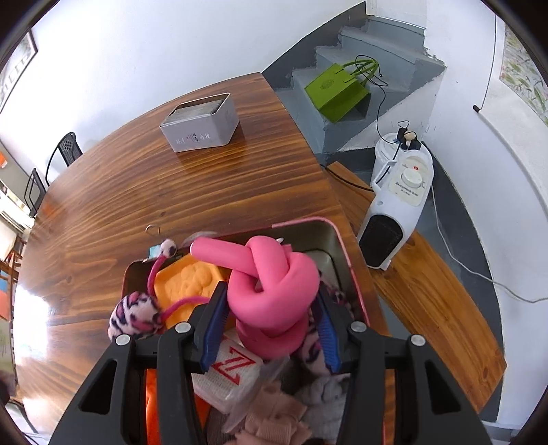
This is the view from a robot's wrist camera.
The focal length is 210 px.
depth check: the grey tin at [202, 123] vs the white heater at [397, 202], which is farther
I think the white heater.

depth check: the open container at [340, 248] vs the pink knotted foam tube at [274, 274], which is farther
I think the open container.

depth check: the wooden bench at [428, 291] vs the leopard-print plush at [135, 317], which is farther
I think the wooden bench.

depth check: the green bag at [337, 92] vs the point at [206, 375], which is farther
I think the green bag at [337, 92].

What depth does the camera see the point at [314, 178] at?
The point at [314, 178] sits about 0.238 m away.

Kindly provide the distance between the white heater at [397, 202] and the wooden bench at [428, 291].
0.297 m

